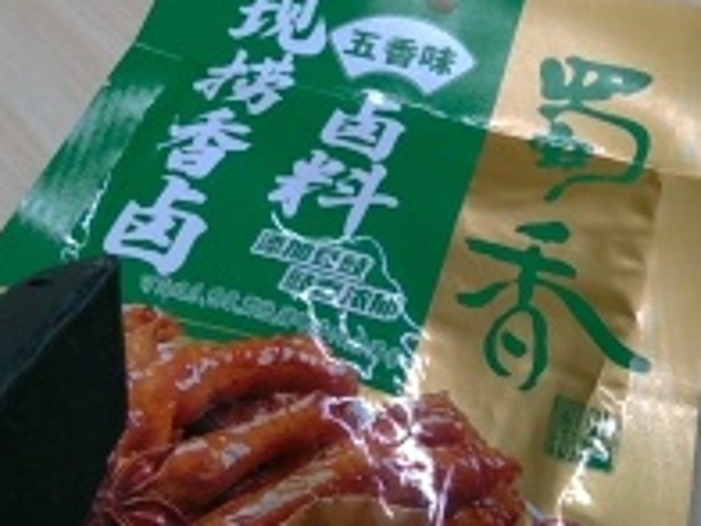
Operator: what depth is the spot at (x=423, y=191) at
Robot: About 18.9cm
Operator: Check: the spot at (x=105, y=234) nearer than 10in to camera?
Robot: Yes
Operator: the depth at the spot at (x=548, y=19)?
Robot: About 21.6cm
